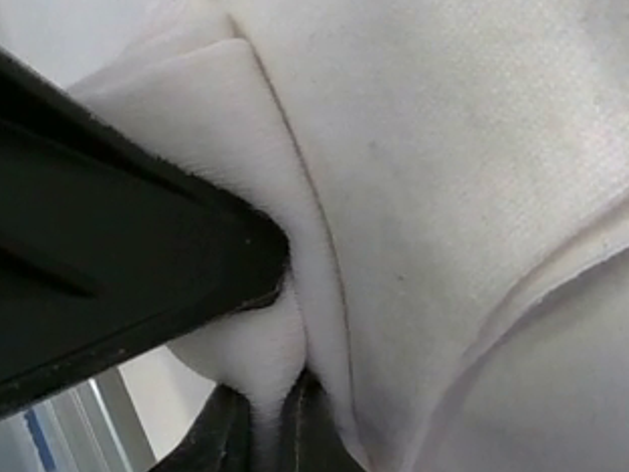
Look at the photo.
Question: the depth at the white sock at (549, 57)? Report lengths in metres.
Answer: 0.100

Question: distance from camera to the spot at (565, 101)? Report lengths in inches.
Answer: 3.9

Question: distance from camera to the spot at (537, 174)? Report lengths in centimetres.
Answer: 10.4

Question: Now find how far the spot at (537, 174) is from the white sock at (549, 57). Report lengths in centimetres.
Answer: 1.5

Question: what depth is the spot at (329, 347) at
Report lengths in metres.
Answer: 0.132

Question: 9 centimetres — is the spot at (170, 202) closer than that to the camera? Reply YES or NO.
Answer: NO

